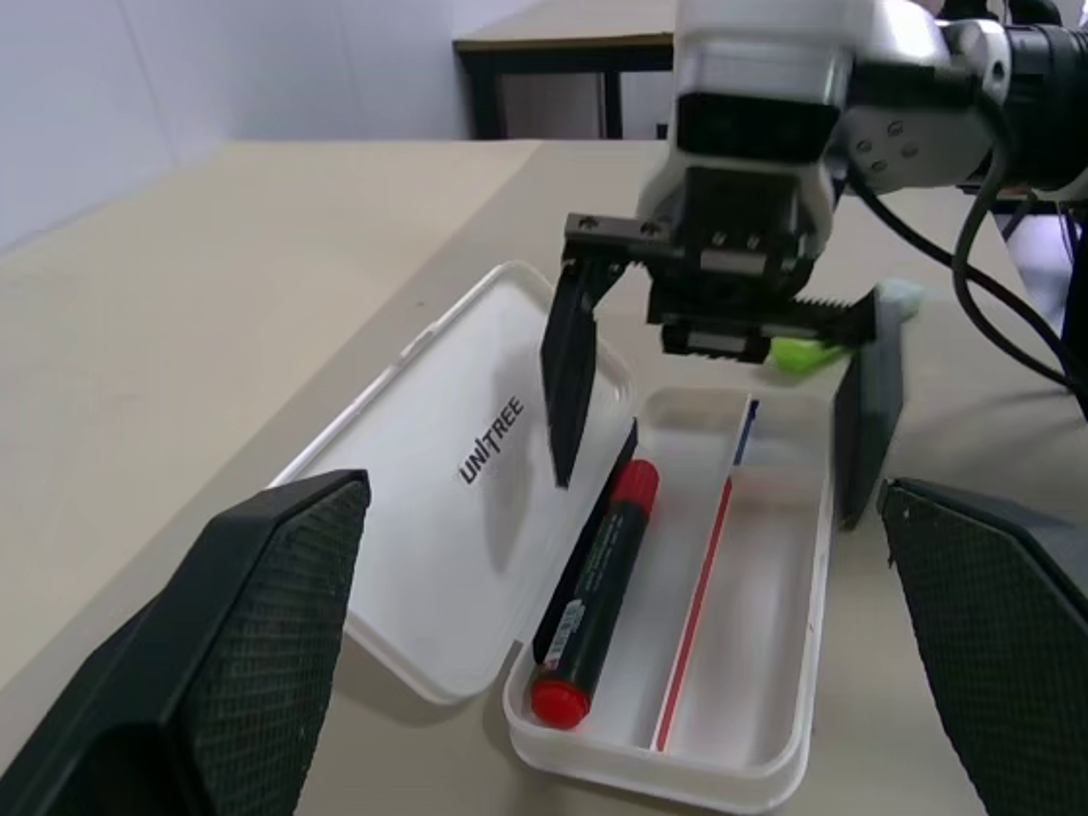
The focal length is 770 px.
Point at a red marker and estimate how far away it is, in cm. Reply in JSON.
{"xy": [594, 600], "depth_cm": 24.3}
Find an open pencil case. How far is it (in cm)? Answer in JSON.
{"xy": [756, 758], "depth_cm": 21.1}
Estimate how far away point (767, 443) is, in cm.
31.8
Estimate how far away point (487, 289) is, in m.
0.274
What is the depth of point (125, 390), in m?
0.414
